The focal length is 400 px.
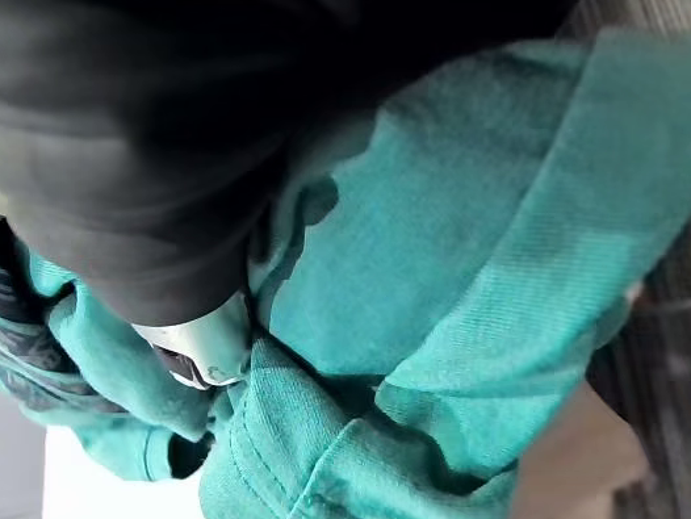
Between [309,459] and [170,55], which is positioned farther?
[309,459]

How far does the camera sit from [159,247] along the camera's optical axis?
0.209 ft

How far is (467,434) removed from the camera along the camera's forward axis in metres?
0.077

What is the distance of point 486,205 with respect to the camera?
65 millimetres

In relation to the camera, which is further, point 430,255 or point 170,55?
point 430,255

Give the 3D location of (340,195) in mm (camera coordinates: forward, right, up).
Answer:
(74, -1, 12)

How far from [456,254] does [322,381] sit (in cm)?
4.0

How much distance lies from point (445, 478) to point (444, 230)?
50 mm

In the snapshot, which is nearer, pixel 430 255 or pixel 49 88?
pixel 49 88

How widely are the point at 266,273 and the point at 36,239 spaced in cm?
4.0

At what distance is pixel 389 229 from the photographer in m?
0.074

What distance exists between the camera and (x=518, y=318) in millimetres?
63

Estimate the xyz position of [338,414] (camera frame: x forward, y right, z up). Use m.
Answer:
(0.081, -0.002, -0.032)

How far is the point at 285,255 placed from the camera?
8.4cm

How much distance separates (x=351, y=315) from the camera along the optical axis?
0.084 metres

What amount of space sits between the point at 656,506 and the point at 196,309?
711 millimetres

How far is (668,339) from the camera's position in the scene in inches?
21.50

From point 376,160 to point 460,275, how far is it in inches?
0.96

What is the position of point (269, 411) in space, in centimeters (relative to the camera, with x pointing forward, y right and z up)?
(8.3, -1.6, -3.3)

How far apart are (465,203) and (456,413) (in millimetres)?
41

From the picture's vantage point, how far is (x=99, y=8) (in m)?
0.039
